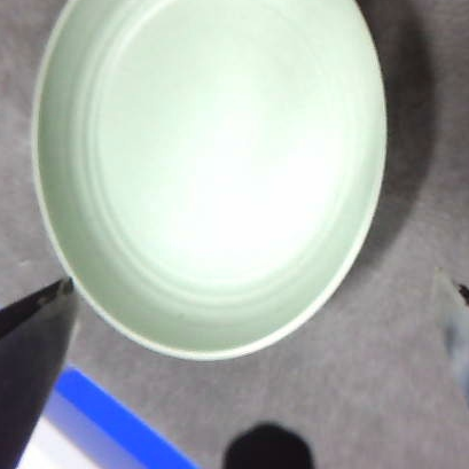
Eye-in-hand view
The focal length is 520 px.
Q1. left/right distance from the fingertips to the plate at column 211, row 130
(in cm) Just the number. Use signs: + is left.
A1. 2.3

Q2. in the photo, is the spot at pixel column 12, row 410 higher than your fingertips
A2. no

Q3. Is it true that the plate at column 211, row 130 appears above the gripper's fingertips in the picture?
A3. yes

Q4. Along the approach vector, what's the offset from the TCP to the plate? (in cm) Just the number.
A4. 12.7

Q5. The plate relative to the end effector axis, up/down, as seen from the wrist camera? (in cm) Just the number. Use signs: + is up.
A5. 1.1

